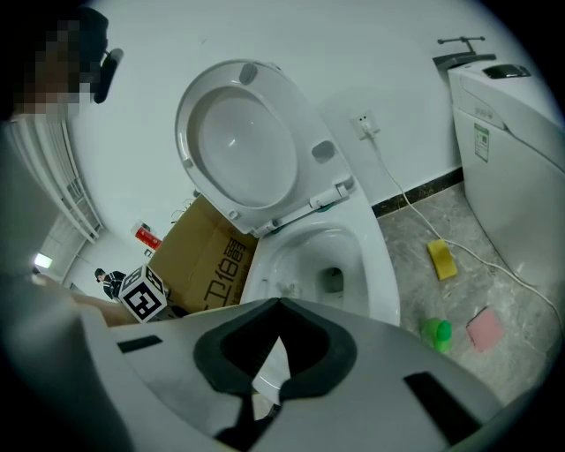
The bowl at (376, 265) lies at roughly 0.167 m from the camera.
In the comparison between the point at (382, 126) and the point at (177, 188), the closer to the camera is the point at (382, 126).
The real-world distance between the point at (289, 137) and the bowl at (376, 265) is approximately 0.260 m.
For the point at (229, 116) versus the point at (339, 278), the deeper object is the point at (339, 278).
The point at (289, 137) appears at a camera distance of 0.216 m.
